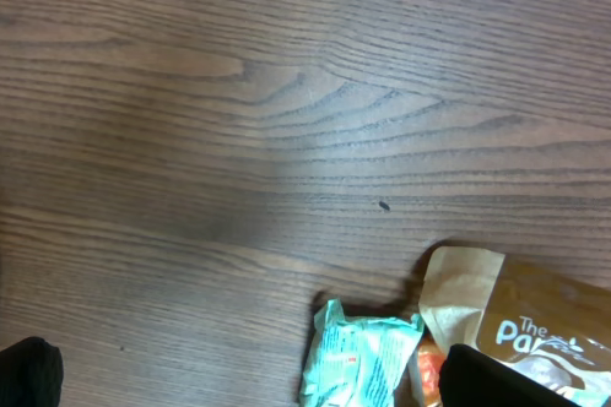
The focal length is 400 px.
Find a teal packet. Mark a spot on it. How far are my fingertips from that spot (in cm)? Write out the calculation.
Where the fingertips would meet: at (242, 362), depth ≈ 9.5 cm
Teal packet: at (363, 347), depth ≈ 26.5 cm
Ahead = object depth - fingertip depth = 26.5 - 9.5 = 17.0 cm
Right of the fingertips ≈ 7.9 cm
Down from the fingertips ≈ 5.0 cm
Distance = √(ahead² + right² + down²) = √(17.0² + 7.9² + 5.0²) = 19.4 cm
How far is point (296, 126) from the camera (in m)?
0.263
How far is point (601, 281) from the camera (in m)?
0.286
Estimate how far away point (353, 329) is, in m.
0.260
